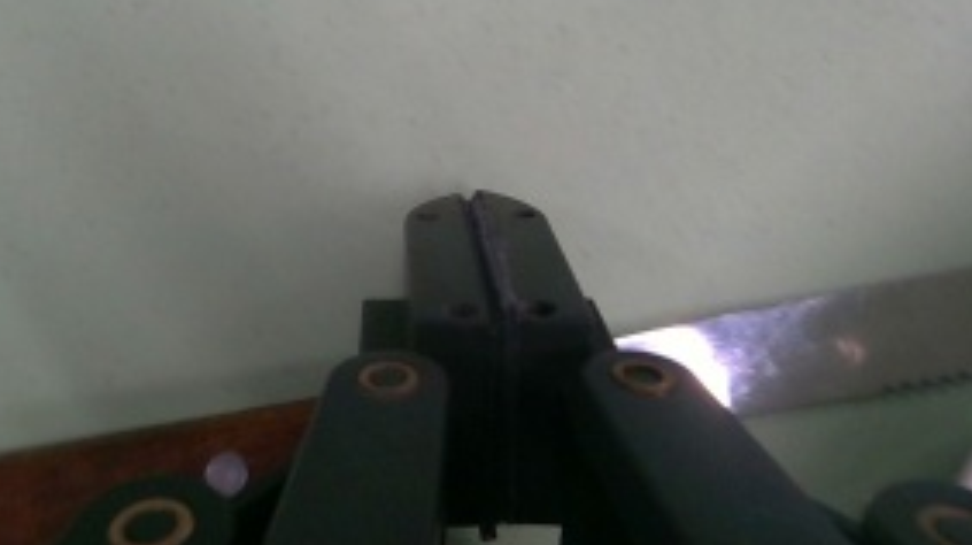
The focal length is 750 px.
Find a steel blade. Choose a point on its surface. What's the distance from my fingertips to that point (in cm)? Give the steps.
Where the fingertips would meet: pixel (457, 256), depth ≈ 11.2 cm
Steel blade: pixel (863, 343), depth ≈ 10.9 cm
Ahead = object depth - fingertip depth = 10.9 - 11.2 = -0.3 cm
Right of the fingertips ≈ 5.9 cm
Down from the fingertips ≈ 1.3 cm
Straight-line distance = sqrt(ahead^2 + right^2 + down^2) = sqrt((-0.3)^2 + 5.9^2 + 1.3^2) = 6.0 cm
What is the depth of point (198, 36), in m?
0.122
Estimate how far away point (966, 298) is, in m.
0.108
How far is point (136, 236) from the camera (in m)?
0.121
